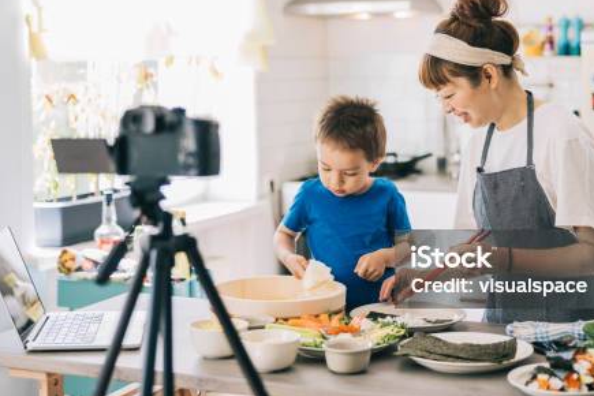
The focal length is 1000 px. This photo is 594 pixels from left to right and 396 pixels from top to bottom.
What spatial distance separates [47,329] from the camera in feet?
7.71

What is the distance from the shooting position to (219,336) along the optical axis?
6.81ft

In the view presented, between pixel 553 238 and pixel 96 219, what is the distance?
6.32ft

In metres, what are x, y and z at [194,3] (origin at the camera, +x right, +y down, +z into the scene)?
(-0.44, -0.84, 4.29)

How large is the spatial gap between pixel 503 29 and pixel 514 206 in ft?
1.39

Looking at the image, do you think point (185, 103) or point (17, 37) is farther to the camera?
point (185, 103)

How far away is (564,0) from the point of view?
5121 mm

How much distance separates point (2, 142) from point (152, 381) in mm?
1663

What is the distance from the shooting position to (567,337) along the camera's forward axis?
82.4 inches

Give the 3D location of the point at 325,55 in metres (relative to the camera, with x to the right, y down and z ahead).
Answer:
(0.16, -0.82, 5.70)

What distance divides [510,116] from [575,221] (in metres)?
0.32

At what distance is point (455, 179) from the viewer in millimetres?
5193

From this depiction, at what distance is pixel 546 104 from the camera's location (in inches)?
93.7

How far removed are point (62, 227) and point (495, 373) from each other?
198 cm

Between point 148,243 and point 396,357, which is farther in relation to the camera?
point 396,357

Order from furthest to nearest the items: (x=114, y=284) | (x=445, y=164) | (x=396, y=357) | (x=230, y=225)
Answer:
(x=445, y=164) > (x=230, y=225) > (x=114, y=284) > (x=396, y=357)

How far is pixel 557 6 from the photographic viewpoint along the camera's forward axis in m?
5.13

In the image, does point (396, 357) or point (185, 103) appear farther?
point (185, 103)

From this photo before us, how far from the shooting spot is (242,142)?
15.9ft

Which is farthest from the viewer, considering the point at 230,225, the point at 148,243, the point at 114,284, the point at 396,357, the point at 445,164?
the point at 445,164

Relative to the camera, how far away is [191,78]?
15.2 feet

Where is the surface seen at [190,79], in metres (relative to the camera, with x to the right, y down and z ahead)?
(-0.49, -0.55, 4.63)

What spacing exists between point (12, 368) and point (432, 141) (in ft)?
11.7
